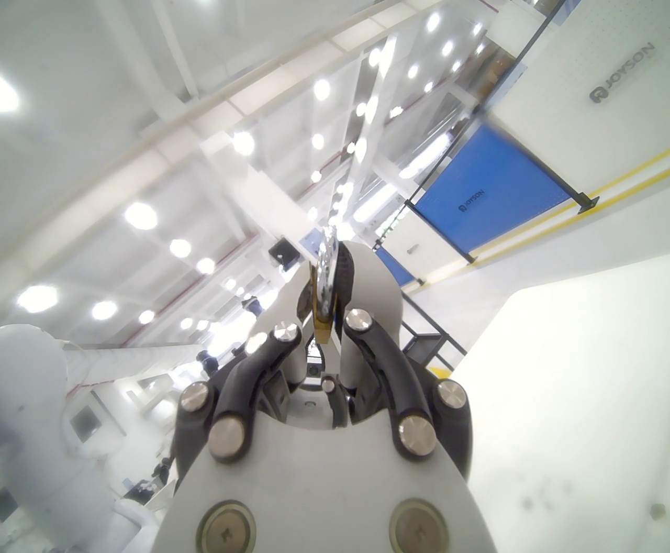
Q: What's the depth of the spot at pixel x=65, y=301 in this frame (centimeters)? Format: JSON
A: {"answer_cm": 318.5}
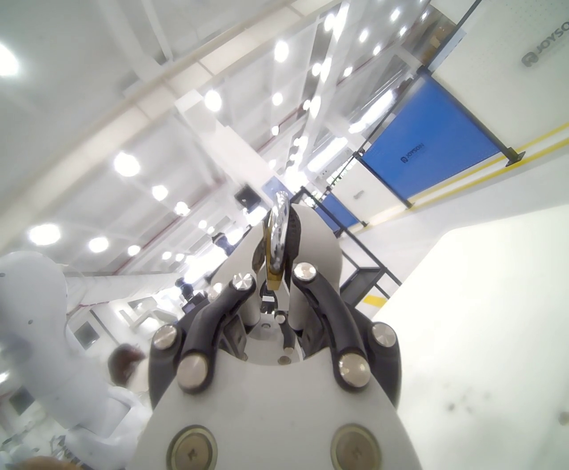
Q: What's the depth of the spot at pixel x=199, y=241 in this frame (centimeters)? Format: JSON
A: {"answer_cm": 615.6}
